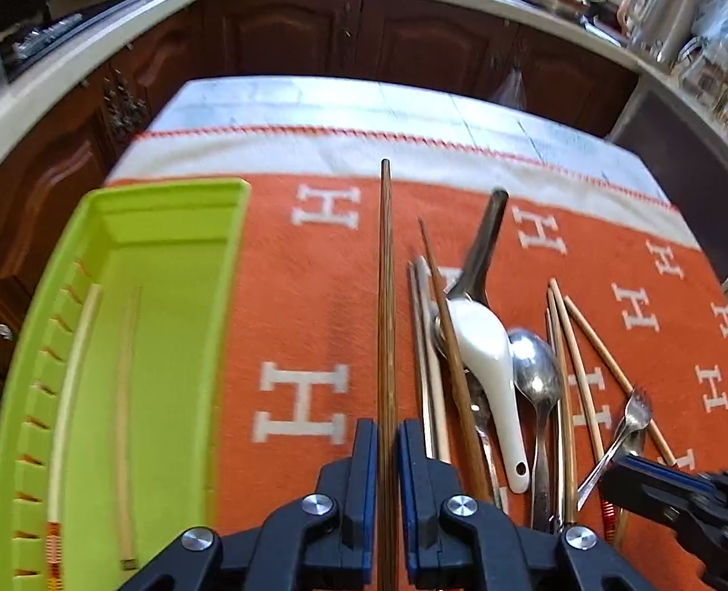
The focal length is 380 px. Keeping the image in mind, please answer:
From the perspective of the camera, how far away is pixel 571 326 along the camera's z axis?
24.4cm

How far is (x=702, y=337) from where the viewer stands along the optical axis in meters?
0.262

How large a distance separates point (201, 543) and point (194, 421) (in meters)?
0.129

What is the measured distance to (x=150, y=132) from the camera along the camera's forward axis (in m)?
0.320

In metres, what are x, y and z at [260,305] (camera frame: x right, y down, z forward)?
(-0.061, 0.005, 0.222)

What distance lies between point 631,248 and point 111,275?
1.461ft

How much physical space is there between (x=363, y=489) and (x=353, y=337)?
0.137 meters

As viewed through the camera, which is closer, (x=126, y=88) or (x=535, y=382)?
(x=535, y=382)

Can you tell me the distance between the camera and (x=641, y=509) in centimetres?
10.7

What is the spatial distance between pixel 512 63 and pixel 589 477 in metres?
0.938

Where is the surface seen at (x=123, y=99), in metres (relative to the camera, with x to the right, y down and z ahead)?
(-0.362, -0.305, 0.439)

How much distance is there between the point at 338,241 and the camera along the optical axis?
0.259m

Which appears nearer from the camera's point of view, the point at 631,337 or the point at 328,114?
the point at 631,337

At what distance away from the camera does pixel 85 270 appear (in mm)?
200

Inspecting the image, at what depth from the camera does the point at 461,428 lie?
7.44 inches

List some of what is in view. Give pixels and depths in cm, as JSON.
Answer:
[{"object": "metal spoon", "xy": [535, 377], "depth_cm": 20.2}, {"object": "fork", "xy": [626, 430], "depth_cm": 18.7}, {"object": "table", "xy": [320, 96], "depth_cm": 39.2}, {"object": "dark-handled ladle", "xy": [482, 249], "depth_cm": 24.0}, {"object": "dark wooden chopstick", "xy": [386, 361], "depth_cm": 14.1}, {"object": "lime green tray", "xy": [177, 205], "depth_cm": 22.1}]

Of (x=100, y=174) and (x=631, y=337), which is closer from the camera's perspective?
(x=631, y=337)

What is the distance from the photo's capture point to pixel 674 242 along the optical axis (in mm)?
342
